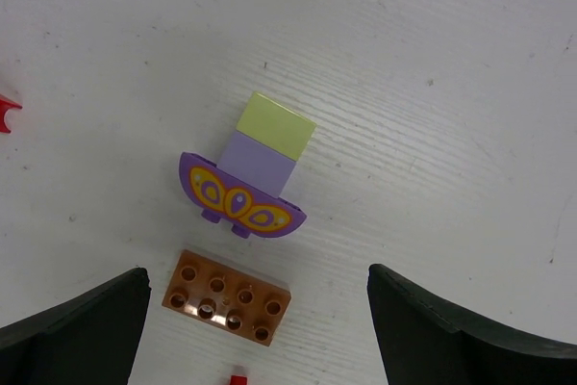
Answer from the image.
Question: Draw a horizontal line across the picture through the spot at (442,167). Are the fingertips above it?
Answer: no

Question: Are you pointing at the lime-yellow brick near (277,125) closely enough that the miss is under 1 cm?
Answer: no

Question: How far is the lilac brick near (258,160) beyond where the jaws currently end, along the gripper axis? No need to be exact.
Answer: about 5 cm

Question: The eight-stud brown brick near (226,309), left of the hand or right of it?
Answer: left

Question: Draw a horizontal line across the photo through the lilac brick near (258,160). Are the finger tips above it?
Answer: no

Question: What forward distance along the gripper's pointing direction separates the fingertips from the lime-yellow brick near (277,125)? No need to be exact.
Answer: about 6 cm

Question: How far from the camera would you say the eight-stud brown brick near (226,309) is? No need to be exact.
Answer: about 21 cm

